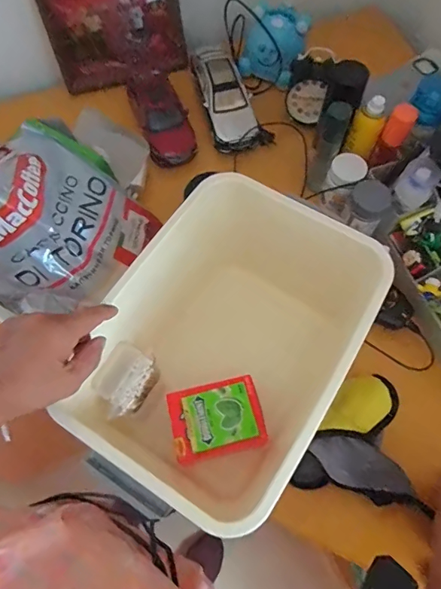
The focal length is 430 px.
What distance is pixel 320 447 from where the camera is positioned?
490 millimetres

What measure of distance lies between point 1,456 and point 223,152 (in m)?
0.553

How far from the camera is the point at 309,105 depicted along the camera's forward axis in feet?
2.322

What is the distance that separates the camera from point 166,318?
1.976 ft

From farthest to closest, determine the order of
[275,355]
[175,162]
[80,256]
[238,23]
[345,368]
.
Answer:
1. [238,23]
2. [175,162]
3. [275,355]
4. [80,256]
5. [345,368]

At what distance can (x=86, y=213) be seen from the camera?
0.478 metres

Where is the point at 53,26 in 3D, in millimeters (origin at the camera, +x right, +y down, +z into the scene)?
(-273, -437, 699)

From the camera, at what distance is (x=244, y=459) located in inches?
21.54

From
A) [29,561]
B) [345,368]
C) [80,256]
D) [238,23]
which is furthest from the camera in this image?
[238,23]

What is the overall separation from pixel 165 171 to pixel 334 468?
508mm

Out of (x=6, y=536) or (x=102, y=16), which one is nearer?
(x=6, y=536)

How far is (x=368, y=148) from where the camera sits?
0.606 metres

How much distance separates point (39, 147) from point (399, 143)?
1.511 ft

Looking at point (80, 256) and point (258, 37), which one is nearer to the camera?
point (80, 256)

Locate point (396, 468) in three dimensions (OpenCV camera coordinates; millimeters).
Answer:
(202, 200, 491)

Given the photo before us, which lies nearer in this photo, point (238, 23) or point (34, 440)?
point (34, 440)

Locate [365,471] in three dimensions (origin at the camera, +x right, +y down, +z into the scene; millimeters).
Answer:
(167, 204, 494)

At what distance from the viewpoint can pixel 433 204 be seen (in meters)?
0.562

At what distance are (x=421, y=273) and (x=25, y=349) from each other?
49.2 centimetres

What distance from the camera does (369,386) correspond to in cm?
53.2

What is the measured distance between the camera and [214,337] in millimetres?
593

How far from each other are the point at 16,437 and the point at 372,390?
468mm

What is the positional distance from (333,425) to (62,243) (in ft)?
1.191
